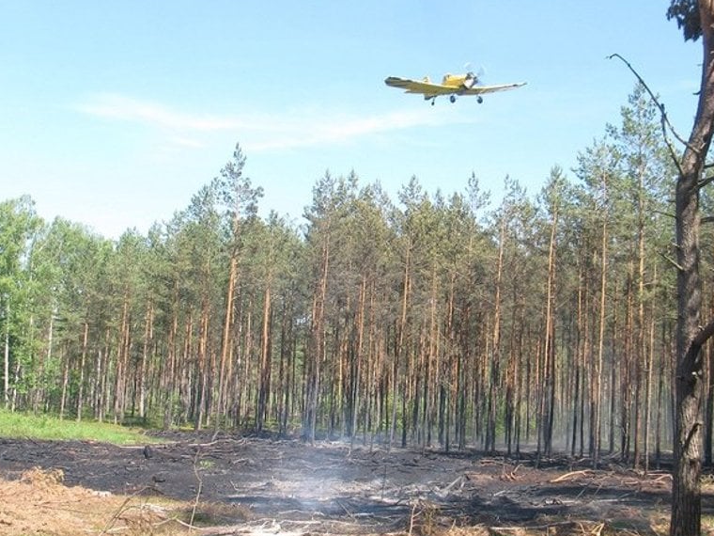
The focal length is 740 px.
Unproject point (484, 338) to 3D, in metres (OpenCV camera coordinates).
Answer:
(7.92, 4.36, 46.31)

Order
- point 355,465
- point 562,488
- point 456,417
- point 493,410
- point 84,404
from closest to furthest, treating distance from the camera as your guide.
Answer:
point 562,488, point 355,465, point 493,410, point 456,417, point 84,404

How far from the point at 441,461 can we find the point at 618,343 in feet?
54.7

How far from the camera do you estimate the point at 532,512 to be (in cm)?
1690

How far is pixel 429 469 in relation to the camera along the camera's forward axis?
29.4 metres

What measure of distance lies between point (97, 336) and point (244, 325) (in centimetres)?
1166

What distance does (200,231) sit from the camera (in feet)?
155

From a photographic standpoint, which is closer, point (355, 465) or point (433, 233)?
point (355, 465)

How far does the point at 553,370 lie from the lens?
1427 inches

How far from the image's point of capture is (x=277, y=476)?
2419cm

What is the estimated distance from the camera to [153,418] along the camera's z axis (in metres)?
58.8

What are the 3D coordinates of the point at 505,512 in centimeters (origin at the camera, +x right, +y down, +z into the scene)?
(334, 550, 1668)

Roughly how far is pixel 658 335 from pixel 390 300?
57.3ft

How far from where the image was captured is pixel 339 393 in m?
54.0

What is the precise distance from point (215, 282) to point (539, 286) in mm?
21946

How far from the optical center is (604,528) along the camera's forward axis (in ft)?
40.2

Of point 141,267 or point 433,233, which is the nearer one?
point 433,233

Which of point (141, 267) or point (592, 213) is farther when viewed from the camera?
point (141, 267)

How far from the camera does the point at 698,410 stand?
397 inches

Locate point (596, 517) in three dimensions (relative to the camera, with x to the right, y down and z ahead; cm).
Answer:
(481, 503, 1506)

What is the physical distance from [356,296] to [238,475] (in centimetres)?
2075

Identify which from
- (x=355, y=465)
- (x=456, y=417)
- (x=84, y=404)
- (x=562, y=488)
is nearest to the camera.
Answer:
(x=562, y=488)

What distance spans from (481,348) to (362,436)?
10.6 meters
